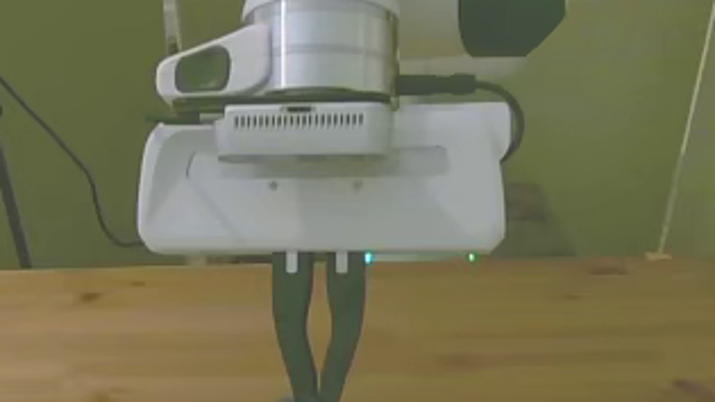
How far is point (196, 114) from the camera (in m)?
0.472
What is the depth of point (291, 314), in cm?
47.9
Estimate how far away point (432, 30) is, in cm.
52.9
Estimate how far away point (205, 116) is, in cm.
47.2
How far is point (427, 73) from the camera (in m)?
0.472
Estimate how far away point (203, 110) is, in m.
0.471
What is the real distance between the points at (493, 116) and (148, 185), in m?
0.189
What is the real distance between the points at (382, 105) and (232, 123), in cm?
8.0
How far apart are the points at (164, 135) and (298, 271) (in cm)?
10.4
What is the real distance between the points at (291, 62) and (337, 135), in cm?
4.6
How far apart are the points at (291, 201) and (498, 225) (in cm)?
10.9
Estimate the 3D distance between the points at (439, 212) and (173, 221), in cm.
14.4
